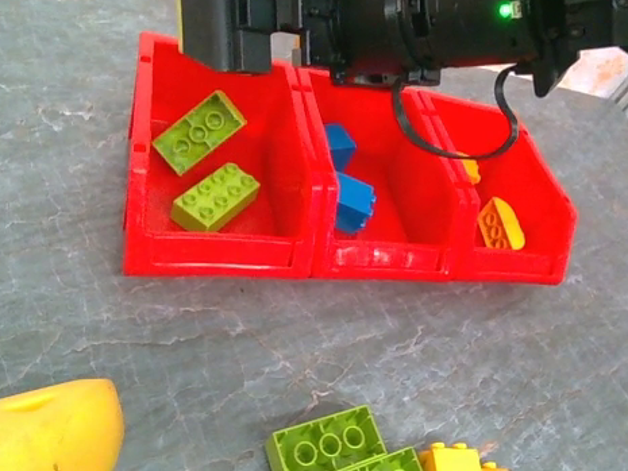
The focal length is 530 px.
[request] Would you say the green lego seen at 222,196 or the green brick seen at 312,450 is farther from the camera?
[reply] the green lego
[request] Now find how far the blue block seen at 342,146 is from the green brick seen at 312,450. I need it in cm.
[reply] 25.5 cm
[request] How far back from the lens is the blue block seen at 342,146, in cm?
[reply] 46.8 cm
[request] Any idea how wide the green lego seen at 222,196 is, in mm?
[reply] 35 mm
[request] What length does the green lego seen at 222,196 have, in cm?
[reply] 6.5 cm
